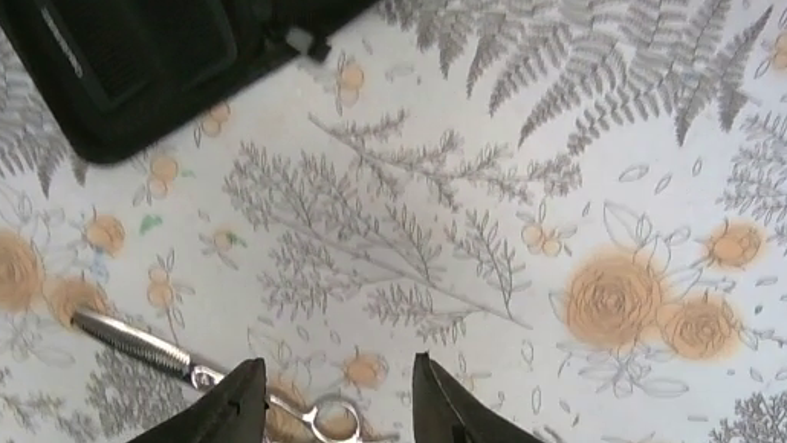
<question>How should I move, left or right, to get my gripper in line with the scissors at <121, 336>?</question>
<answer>Left.</answer>
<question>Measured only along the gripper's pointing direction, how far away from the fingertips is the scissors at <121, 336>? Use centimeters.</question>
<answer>Approx. 9.1 centimeters.</answer>
